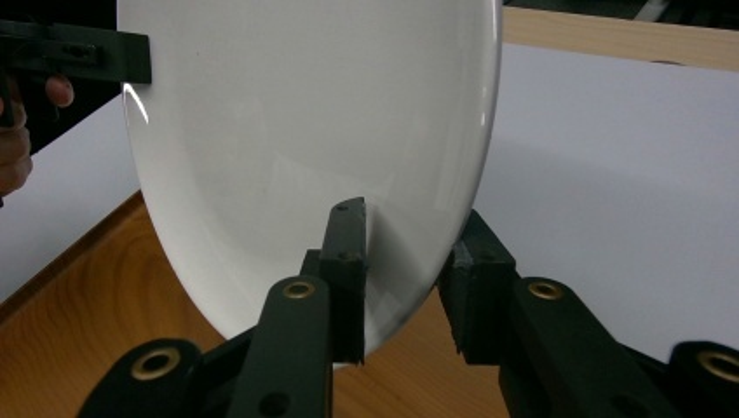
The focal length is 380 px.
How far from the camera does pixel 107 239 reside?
0.332 metres

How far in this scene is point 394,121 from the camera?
0.310 ft

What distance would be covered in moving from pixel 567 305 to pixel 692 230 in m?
0.219

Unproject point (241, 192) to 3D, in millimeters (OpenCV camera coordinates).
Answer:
(-57, -7, 170)

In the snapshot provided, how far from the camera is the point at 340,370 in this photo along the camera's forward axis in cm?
21.6

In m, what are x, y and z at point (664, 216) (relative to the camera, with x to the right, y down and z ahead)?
(0.180, 0.005, 0.229)

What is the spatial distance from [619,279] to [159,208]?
252 millimetres

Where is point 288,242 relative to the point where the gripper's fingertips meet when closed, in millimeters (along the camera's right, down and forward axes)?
(-40, 7, 34)

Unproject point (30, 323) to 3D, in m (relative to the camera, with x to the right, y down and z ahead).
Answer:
(-0.265, 0.090, 0.295)

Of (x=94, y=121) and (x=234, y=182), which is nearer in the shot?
(x=234, y=182)

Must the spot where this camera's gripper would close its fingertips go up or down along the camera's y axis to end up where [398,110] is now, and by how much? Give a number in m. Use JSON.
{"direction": "up", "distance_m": 0.031}

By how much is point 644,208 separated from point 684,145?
6.3 cm

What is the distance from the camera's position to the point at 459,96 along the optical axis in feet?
0.248

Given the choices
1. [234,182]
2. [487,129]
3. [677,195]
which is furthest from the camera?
[677,195]

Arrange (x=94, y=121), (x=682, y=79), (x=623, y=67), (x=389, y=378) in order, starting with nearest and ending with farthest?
(x=389, y=378), (x=682, y=79), (x=623, y=67), (x=94, y=121)

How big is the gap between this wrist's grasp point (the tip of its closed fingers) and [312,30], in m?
0.071

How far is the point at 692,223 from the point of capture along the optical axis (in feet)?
0.729

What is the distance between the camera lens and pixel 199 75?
184 millimetres

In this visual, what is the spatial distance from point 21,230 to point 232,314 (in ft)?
1.172

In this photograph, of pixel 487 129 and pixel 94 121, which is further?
pixel 94 121

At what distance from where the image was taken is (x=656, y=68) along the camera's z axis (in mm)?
303

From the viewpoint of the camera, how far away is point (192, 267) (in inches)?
7.18

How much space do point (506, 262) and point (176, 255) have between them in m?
0.169

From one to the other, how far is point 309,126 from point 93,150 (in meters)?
0.428

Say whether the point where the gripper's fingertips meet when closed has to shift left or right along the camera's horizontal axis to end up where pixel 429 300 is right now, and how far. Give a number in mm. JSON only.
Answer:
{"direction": "right", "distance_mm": 28}

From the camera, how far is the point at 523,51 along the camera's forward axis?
351mm

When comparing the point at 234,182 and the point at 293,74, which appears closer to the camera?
the point at 293,74
